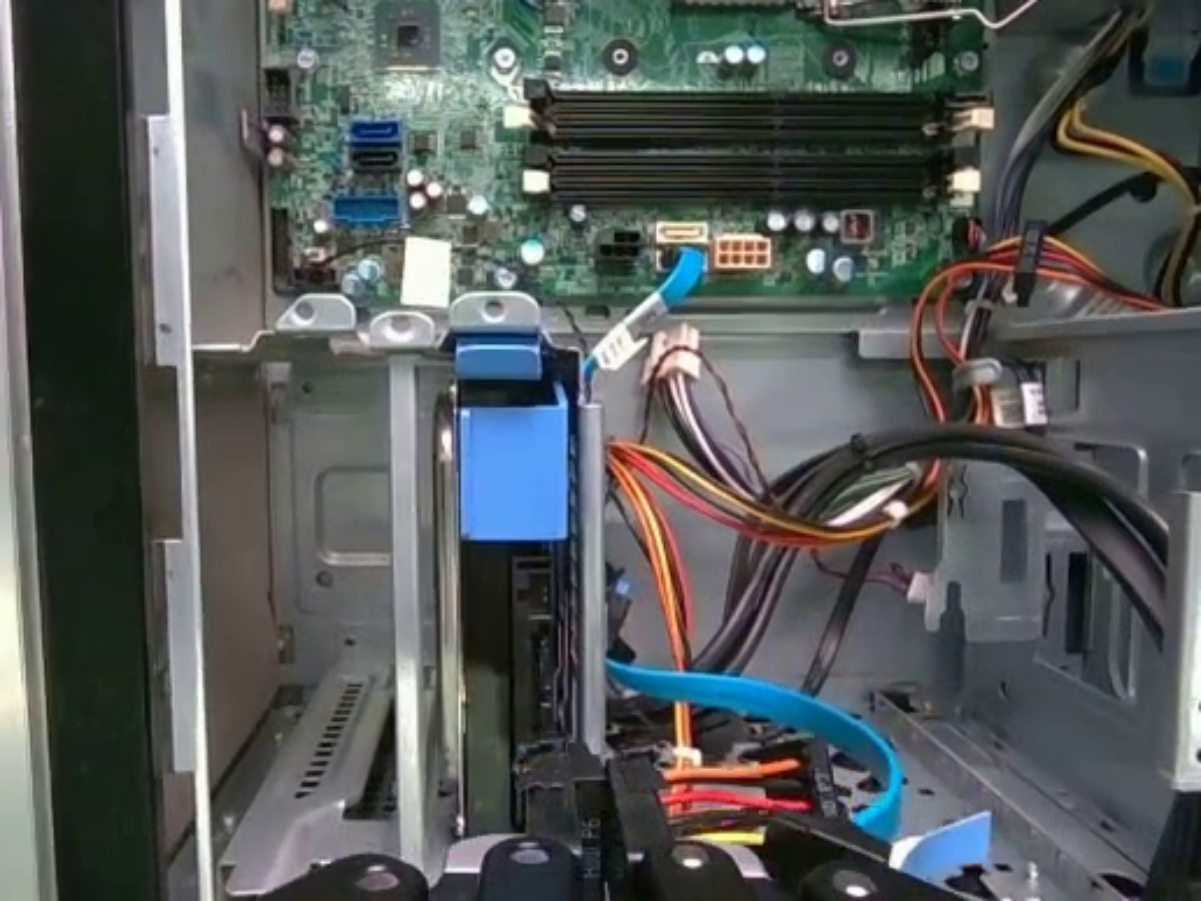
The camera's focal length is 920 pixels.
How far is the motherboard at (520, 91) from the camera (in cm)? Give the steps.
Actual size: about 23.9 cm
Opposite edges: (264, 91), (976, 91)
Size in pixels = 976 - 264 = 712 px
Depth = focal length * actual size / size in pixels = 920 * 23.9 / 712 = 30.9 cm
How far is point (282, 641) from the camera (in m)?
0.33
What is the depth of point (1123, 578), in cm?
21.8
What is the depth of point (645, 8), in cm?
30.8
